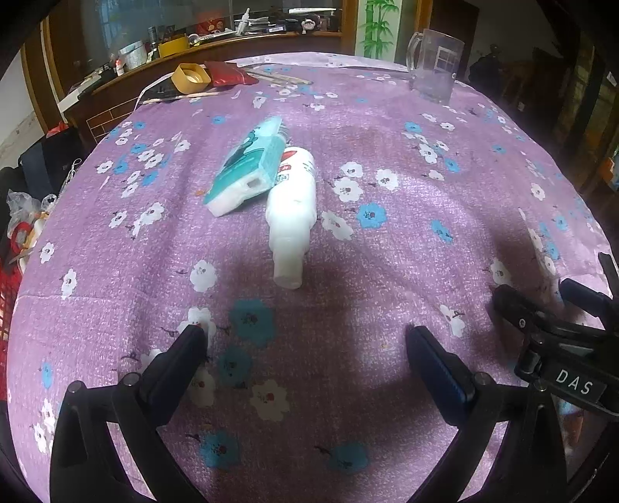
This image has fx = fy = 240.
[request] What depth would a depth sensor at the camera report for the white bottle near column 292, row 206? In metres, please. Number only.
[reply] 0.129
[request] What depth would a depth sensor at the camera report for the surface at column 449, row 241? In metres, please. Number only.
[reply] 0.146
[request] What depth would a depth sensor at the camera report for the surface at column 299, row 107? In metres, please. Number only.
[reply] 0.231
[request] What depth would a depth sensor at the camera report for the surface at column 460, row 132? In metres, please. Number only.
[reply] 0.262
